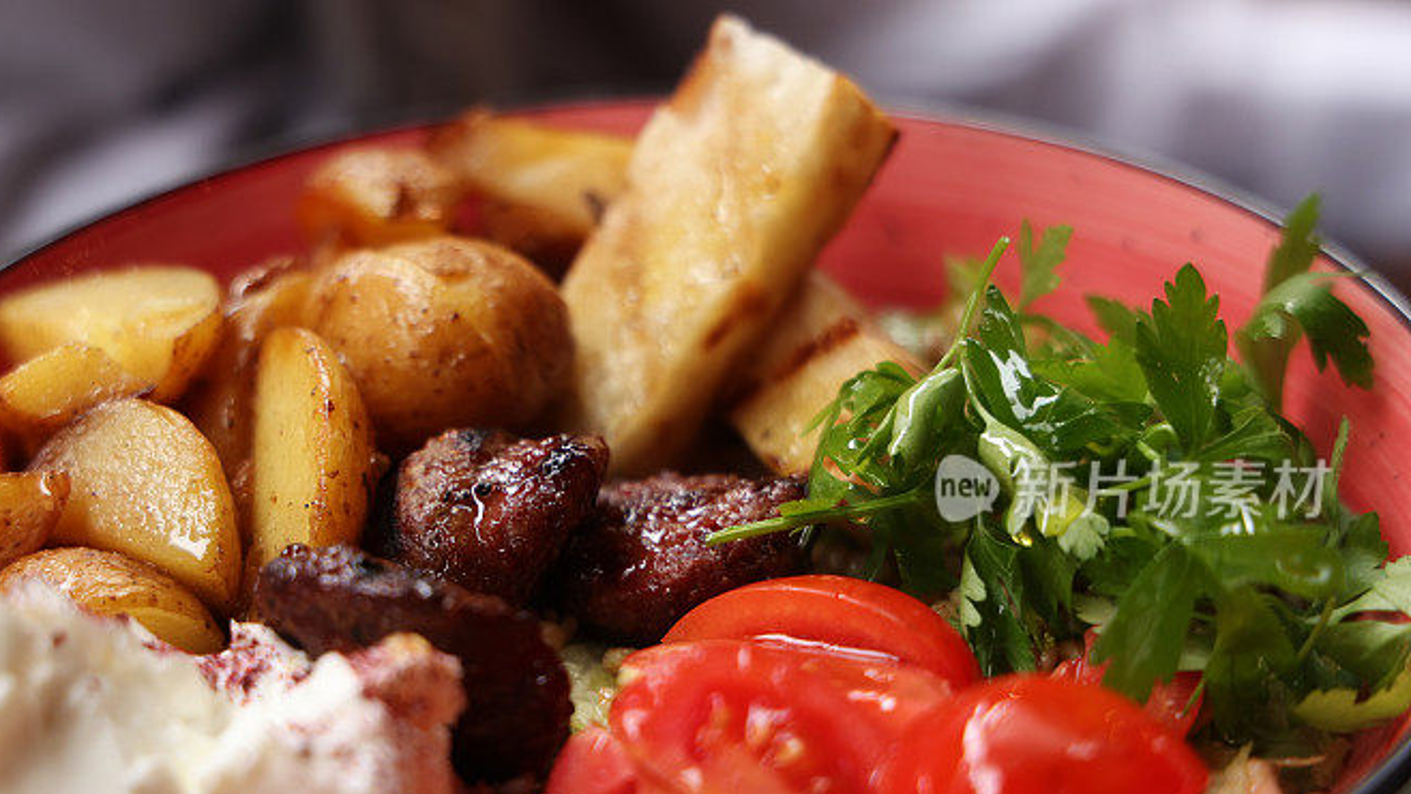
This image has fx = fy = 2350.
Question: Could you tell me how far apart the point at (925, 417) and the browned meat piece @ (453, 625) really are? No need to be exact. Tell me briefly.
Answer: Around 74mm, point to point.

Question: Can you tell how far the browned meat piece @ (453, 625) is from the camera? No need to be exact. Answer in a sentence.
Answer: I'd say 297mm.

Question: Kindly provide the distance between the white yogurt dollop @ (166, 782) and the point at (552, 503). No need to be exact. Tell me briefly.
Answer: Approximately 80mm.

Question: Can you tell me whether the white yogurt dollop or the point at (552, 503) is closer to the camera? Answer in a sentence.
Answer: The white yogurt dollop is nearer.

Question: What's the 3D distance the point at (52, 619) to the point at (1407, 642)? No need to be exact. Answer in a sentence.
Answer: They're about 170mm apart.

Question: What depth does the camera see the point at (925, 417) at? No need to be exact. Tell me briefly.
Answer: Somewhere near 323mm.

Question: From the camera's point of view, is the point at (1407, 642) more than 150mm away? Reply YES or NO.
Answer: YES

